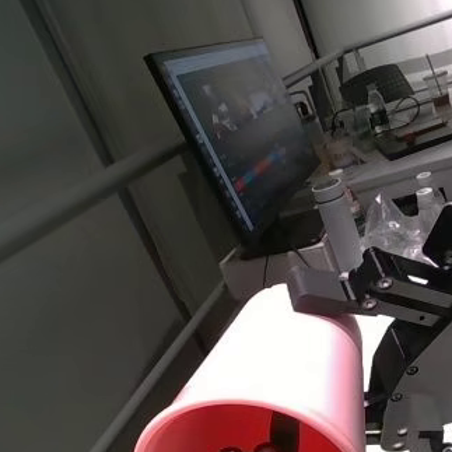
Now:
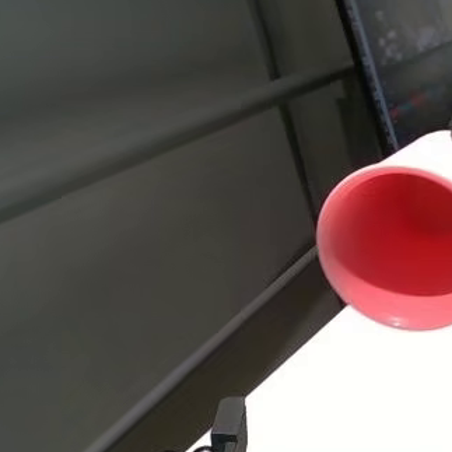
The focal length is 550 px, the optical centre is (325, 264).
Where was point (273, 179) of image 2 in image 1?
[124, 269]
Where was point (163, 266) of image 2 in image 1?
[5, 397]
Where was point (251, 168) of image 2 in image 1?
[96, 262]
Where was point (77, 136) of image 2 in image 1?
out of view
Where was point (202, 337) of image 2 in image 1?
out of view
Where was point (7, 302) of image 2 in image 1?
out of view
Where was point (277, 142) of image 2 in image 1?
[122, 228]
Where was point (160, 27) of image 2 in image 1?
out of view
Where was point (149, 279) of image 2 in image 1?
out of view
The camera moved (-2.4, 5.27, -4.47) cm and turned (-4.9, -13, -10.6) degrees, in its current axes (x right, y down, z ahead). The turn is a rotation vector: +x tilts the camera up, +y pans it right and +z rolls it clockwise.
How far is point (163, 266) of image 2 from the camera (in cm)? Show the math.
Match in image 1: (5, 397)
Lens distortion: small
Without the rotation = (5, 397) rotated by (4.9, 13, 10.6) degrees = (145, 294)
Parallax in y = 294 − 266 = 28 px
Pixels from centre = 294 − 264 = 30 px
Depth = (focal length × move down − pixels from centre × move ahead) ÷ parallax = (550 × 5.27 − 30 × (-4.47)) ÷ 28 = (2898.5 − (-134.1)) ÷ 28 = 3032.6 ÷ 28 = 108.3 cm
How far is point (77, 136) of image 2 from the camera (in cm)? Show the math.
Match in image 1: out of view, so can't triangulate
Depth ≈ 92.4 cm
